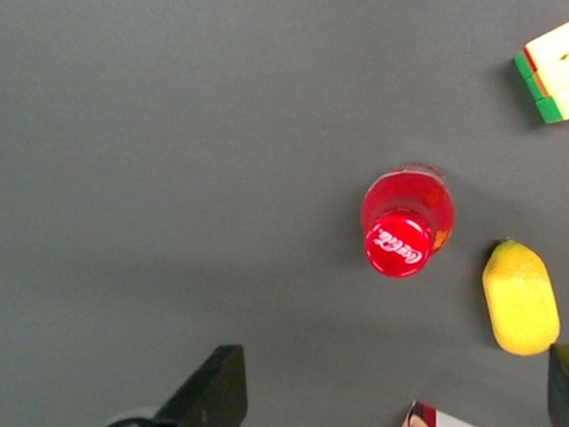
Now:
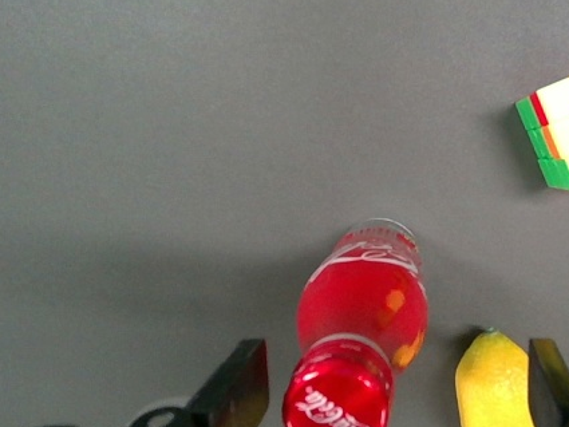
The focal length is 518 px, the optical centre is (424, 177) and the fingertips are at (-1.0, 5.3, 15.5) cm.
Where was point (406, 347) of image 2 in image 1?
[440, 232]
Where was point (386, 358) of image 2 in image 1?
[424, 221]
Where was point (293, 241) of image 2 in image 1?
[345, 183]
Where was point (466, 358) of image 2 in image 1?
[490, 262]
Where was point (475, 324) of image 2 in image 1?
[496, 239]
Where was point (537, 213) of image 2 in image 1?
[539, 145]
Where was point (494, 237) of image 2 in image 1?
[505, 167]
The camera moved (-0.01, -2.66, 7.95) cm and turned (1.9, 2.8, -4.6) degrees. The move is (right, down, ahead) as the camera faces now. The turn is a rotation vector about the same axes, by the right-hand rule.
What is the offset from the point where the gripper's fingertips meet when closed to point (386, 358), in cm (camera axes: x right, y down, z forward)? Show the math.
In image 1: (424, 221)
Lens distortion: small
With the camera's turn undone = (424, 221) rotated by (-1.9, -2.8, 4.6) degrees = (394, 237)
Shift in y = 237 - 358 = -121 px
Pixels from centre = 237 - 177 = 60 px
Depth = (focal length * move down - pixels from centre * move ahead) / shift = (518 * (-2.66) - 60 * 7.95) / (-121) = (-1377.88 - 477) / (-121) = -1854.88 / (-121) = 15.3 cm
Right of the camera = (x - centre x) * depth / focal length = (386 - 424) * 15.3 / 518 = -1.1 cm
Down from the camera = (y - centre y) * depth / focal length = (358 - 177) * 15.3 / 518 = 5.3 cm
Offset = (right, down, depth) - fingertips = (-1.1, 5.3, 15.3) - (-1.0, 5.3, 15.5) = (-0.1, 0.0, -0.2) cm
Would the fingertips close on that exact spot? yes
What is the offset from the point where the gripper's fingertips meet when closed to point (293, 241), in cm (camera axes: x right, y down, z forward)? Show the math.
In image 1: (345, 183)
Lens distortion: small
With the camera's turn undone = (345, 183) rotated by (-1.9, -2.8, 4.6) degrees = (318, 193)
Shift in y = 193 - 241 = -48 px
Pixels from centre = 193 - 177 = 16 px
Depth = (focal length * move down - pixels from centre * move ahead) / shift = (518 * (-2.66) - 16 * 7.95) / (-48) = (-1377.88 - 127.2) / (-48) = -1505.08 / (-48) = 31.4 cm
Right of the camera = (x - centre x) * depth / focal length = (293 - 424) * 31.4 / 518 = -7.9 cm
Down from the camera = (y - centre y) * depth / focal length = (241 - 177) * 31.4 / 518 = 3.9 cm
Offset = (right, down, depth) - fingertips = (-7.9, 3.9, 31.4) - (-1.0, 5.3, 15.5) = (-6.9, -1.4, 15.9) cm
Would the fingertips close on that exact spot? no
